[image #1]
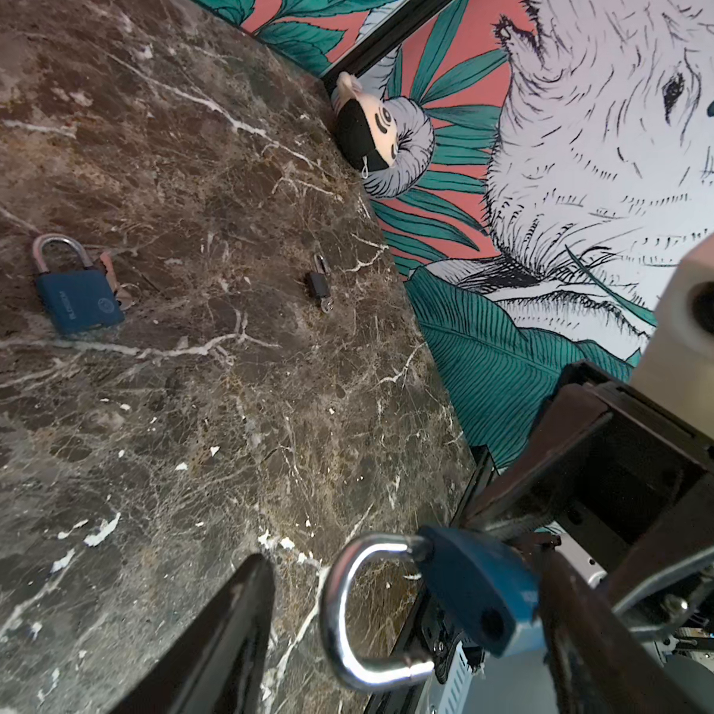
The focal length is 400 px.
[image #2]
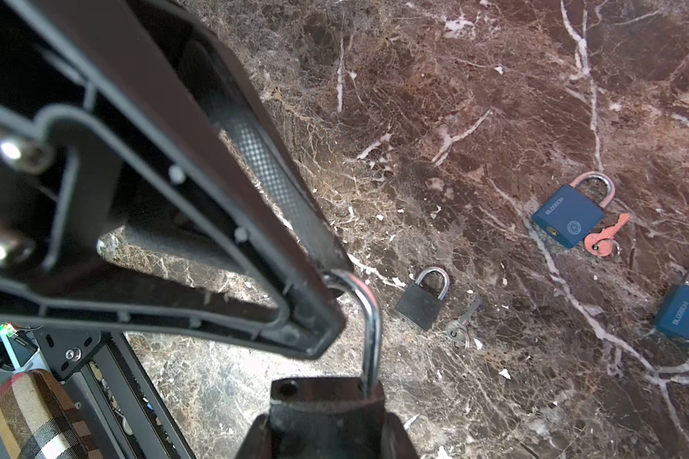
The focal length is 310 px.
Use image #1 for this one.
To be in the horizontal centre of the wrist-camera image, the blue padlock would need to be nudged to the right.
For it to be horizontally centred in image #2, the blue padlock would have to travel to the left.
